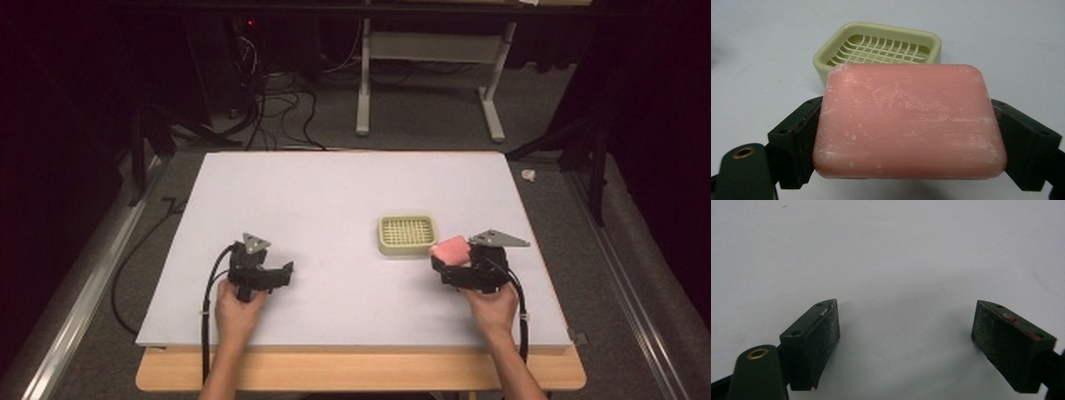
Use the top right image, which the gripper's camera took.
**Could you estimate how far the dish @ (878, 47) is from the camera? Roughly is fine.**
approx. 9 inches

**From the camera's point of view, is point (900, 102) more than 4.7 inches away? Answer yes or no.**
no

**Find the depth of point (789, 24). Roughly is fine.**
approx. 12 inches

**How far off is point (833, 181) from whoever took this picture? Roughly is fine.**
approx. 6 inches

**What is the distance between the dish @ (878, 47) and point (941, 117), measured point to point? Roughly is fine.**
approx. 6 inches

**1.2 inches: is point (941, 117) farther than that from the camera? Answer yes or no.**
yes

